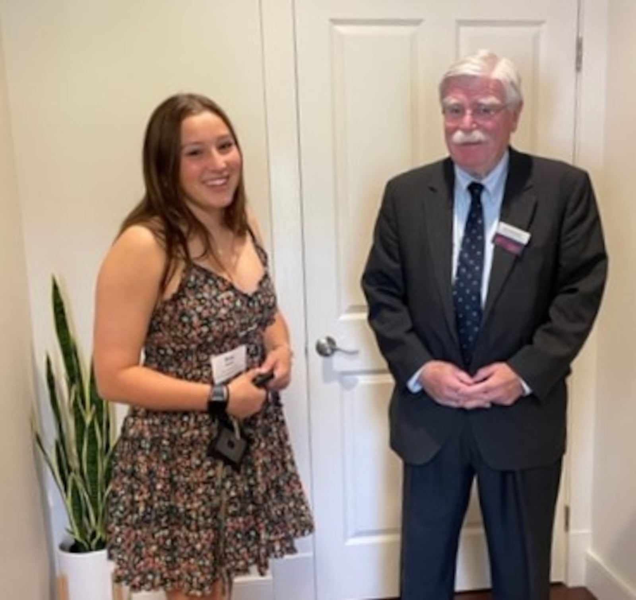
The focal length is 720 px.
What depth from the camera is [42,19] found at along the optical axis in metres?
2.12

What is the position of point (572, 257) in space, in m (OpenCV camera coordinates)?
(0.62, -0.10, 1.73)

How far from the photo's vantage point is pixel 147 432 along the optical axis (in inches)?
62.8

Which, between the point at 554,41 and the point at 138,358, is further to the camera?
the point at 554,41

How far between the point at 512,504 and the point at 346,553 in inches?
34.5

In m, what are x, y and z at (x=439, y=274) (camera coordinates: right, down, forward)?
(0.30, -0.06, 1.77)

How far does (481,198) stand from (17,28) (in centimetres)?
144

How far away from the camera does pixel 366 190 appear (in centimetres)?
233

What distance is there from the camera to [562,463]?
2230 mm

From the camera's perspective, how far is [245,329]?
1.63m

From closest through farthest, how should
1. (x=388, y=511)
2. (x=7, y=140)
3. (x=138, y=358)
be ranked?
(x=138, y=358) → (x=7, y=140) → (x=388, y=511)

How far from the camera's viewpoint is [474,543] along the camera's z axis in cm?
254

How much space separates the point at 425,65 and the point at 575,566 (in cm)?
183

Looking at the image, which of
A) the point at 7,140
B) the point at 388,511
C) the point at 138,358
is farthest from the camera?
the point at 388,511

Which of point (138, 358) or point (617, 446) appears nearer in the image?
point (138, 358)

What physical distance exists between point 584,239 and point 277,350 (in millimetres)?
798

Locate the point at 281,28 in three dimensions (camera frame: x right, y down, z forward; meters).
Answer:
(-0.11, -0.83, 2.20)

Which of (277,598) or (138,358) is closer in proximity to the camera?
(138,358)

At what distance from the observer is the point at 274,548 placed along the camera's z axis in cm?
170

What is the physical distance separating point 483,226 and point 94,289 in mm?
1248

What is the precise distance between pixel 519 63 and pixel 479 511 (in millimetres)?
1528

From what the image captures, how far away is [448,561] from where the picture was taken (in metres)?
1.94

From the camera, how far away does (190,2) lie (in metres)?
2.17
